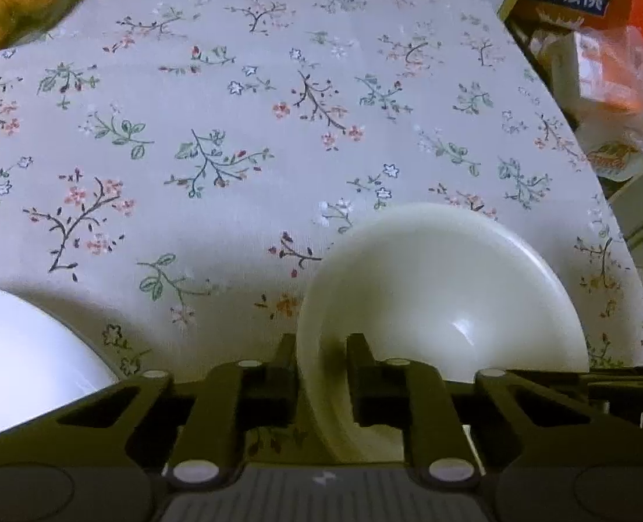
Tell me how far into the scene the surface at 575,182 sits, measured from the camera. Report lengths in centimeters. Approximately 28.4cm.
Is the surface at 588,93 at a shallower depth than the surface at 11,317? No.
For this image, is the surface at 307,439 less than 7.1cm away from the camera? No.
